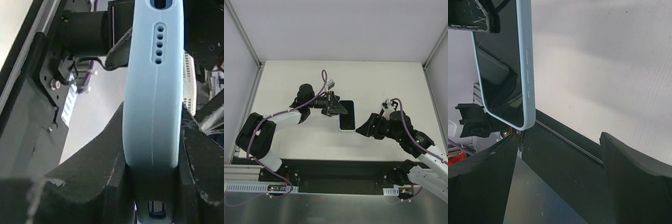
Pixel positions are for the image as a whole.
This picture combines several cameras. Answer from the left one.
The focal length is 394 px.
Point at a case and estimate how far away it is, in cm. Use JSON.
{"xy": [153, 66], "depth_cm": 8.9}
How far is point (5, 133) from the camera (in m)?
0.41
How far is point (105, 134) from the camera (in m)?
0.11
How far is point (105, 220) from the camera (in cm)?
6.0
